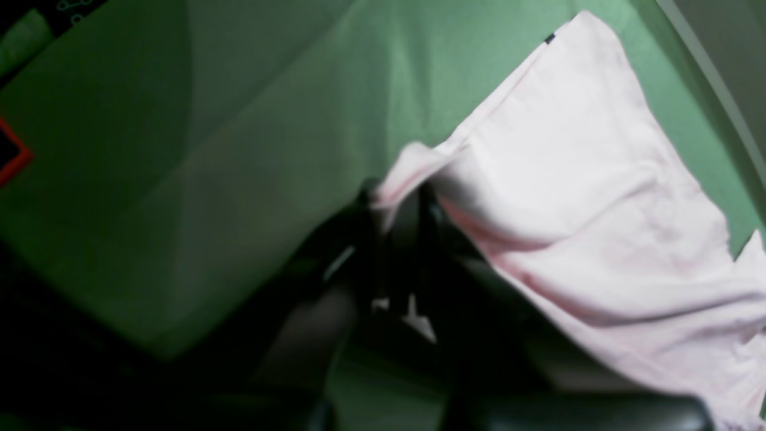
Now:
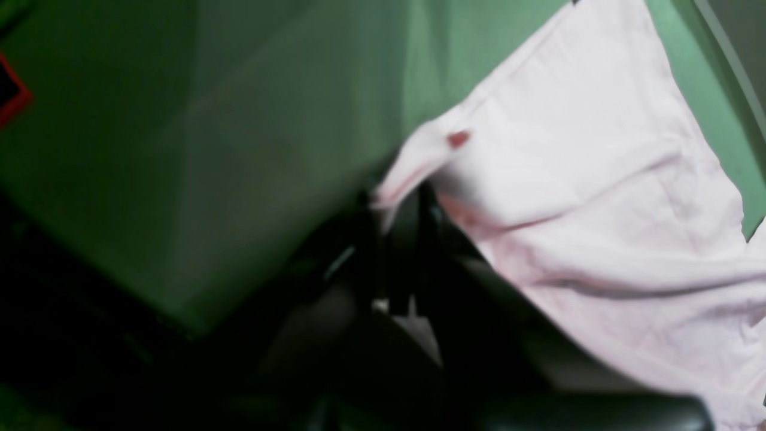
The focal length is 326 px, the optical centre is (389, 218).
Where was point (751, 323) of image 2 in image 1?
[743, 341]
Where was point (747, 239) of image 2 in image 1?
[733, 259]
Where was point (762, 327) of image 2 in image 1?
[755, 344]
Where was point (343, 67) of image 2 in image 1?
[329, 113]
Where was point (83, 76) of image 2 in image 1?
[84, 133]
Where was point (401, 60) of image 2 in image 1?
[385, 103]
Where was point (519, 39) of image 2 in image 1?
[497, 78]
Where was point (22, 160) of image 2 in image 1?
[24, 215]
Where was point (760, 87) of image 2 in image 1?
[736, 110]
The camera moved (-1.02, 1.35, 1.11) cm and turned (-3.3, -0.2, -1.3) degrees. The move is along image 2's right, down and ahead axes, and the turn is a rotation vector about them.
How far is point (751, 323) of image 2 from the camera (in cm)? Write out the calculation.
Same point in image 1: (743, 341)
Lens distortion: too large to triangulate
Depth by eye ≈ 41.0 cm
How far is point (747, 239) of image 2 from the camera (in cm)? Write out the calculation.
Same point in image 1: (733, 259)
Lens distortion: too large to triangulate
Depth by eye ≈ 42.9 cm
